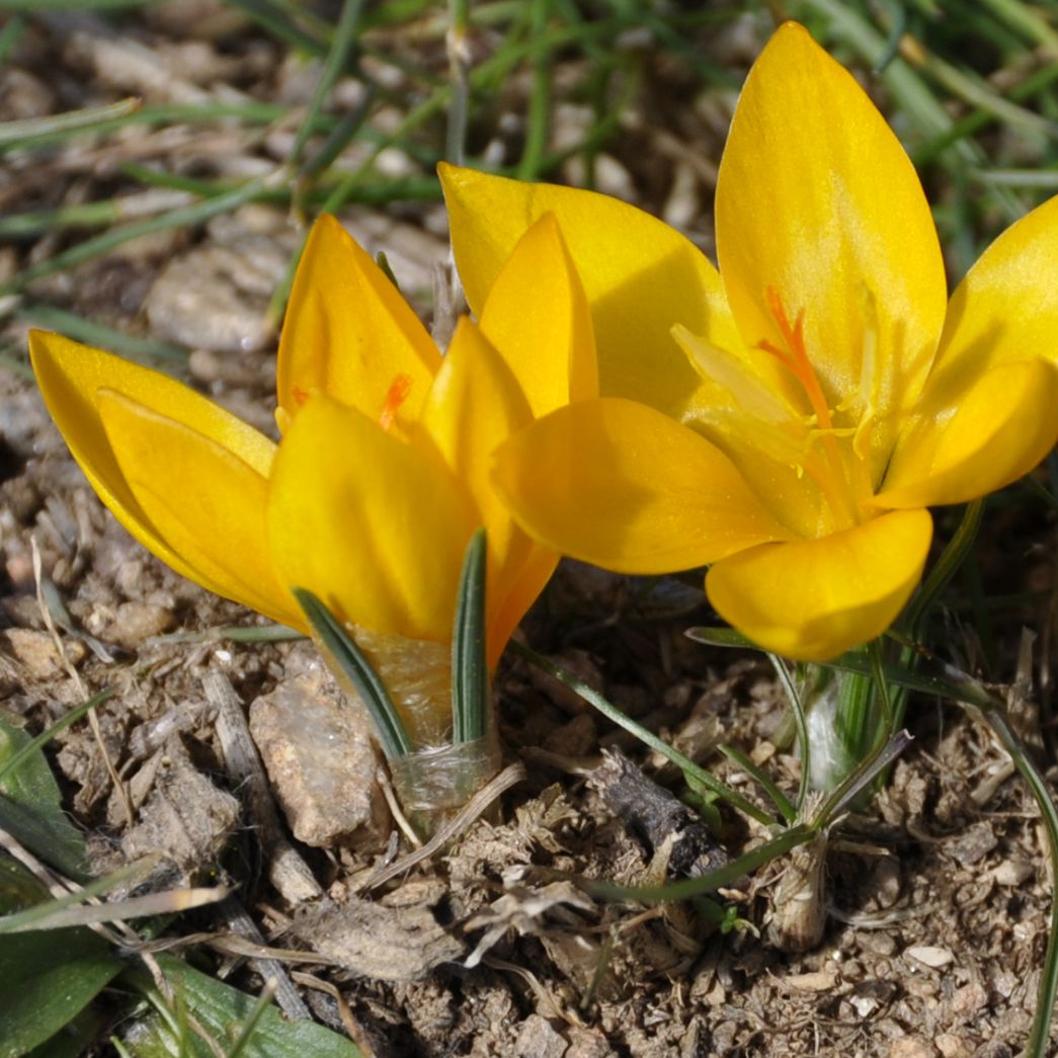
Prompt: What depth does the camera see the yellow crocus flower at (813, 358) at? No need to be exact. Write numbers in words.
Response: Eighteen centimetres

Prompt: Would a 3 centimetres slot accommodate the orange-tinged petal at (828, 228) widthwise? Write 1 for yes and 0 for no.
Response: 1

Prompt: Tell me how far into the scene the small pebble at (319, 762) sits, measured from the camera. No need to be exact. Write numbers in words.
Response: Seventeen centimetres

